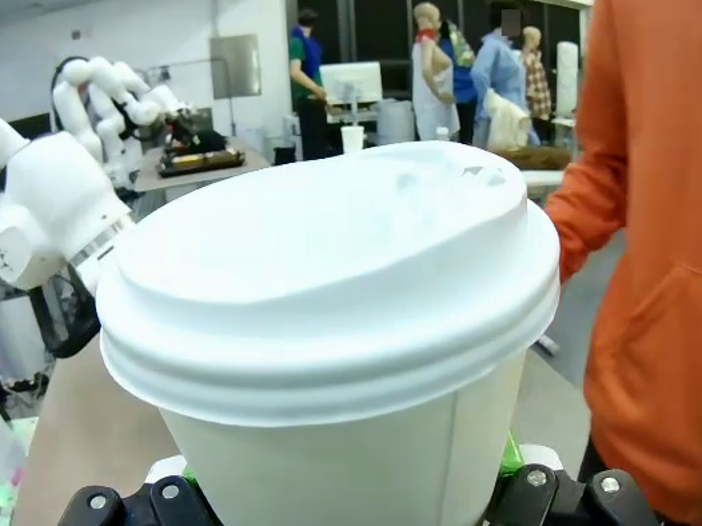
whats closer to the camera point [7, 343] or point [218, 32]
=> point [7, 343]
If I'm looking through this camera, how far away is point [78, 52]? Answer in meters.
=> 5.08
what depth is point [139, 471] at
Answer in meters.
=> 0.52
